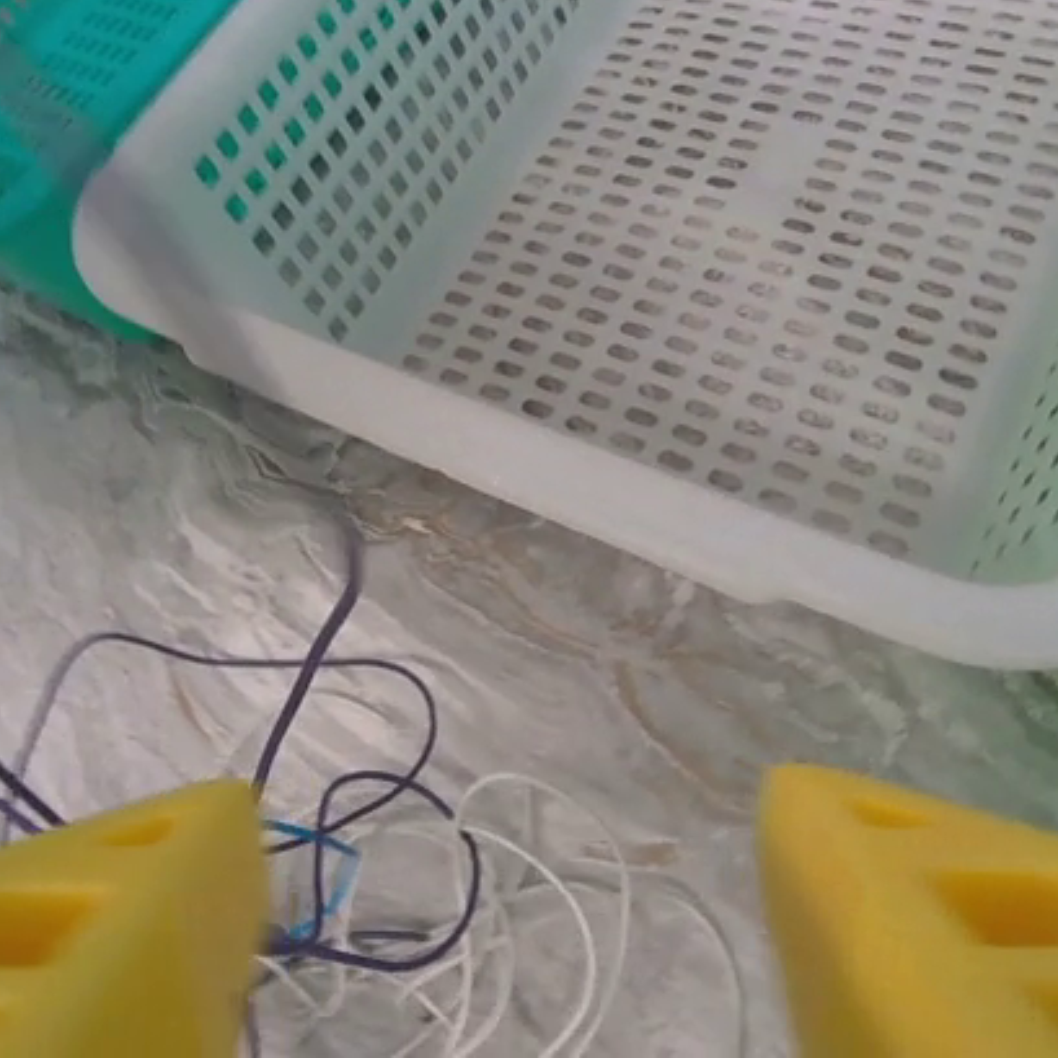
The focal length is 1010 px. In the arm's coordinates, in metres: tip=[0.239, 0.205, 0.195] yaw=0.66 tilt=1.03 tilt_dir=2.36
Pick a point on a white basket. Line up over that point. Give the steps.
White basket: pixel (803, 203)
Going straight down, the gripper lands at: (679, 983)
Gap right in the image: about 0.068 m
Gap up in the image: about 0.228 m
Image right, in the arm's axes = (cos(yaw), sin(yaw)) = (cos(0.66), sin(0.66)) = (0.790, 0.613)
Image up, in the arm's axes = (-sin(yaw), cos(yaw)) = (-0.613, 0.790)
Move = gap right * image right + gap up * image up = 0.068 * (0.790, 0.613) + 0.228 * (-0.613, 0.790) = (-0.086, 0.222) m
Target = tip + move = (0.239, 0.205) + (-0.086, 0.222) = (0.153, 0.427) m
Length of the move = sqrt((-0.086)^2 + 0.222^2) = 0.238 m
Lined up before moving (within 0.02 m)? 0.238 >= 0.02, so no
